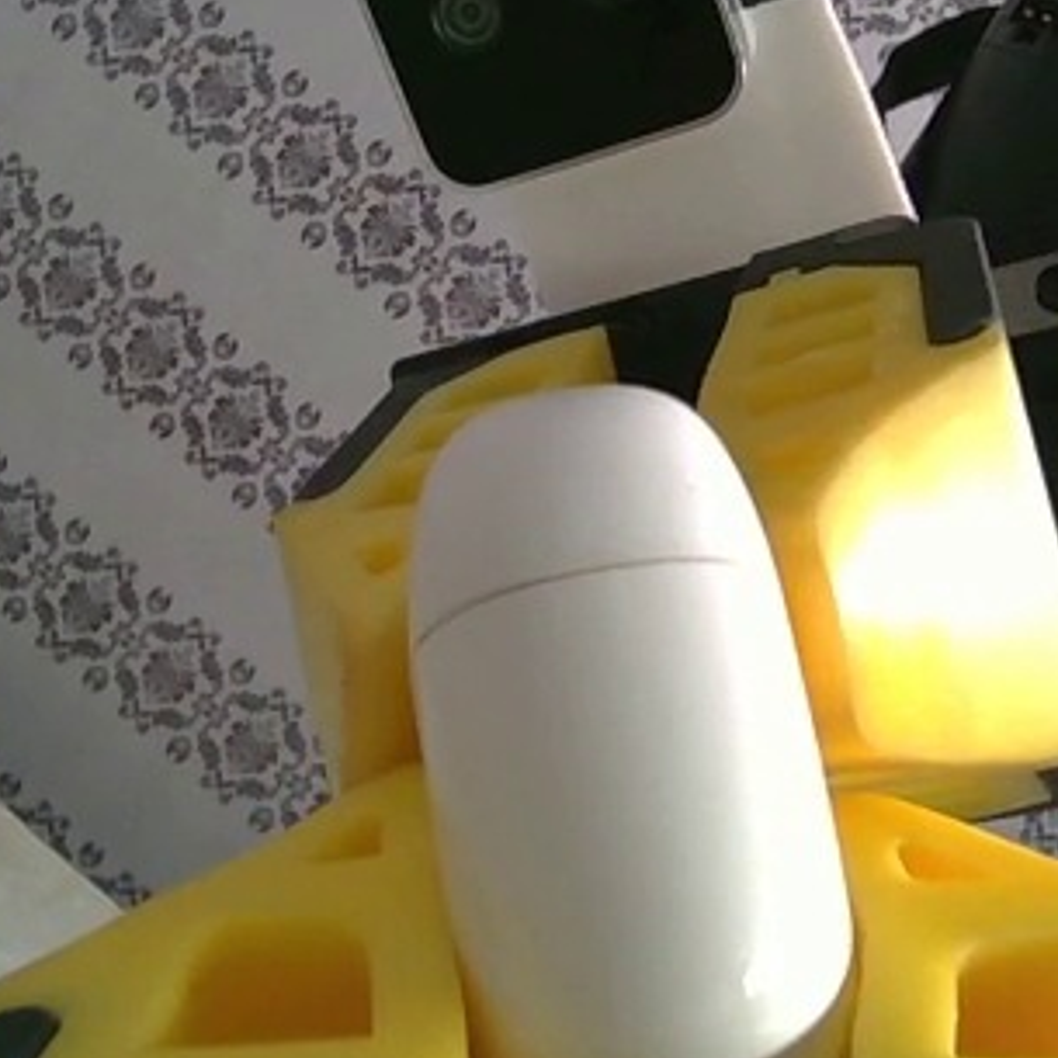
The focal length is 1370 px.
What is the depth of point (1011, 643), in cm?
10.3
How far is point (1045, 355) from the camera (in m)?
0.170
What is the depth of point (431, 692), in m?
0.072
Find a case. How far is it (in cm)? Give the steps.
Position in the image: (622, 813)
Endpoints: (435, 819), (818, 750)
Apparent size = √((818 - 435)² + (819 - 750)²) = 389 px
Physical size ≈ 2.0 cm
Distance from the camera = focal length × physical size / apparent size = 1370 × 2.0 / 389 = 7.0 cm
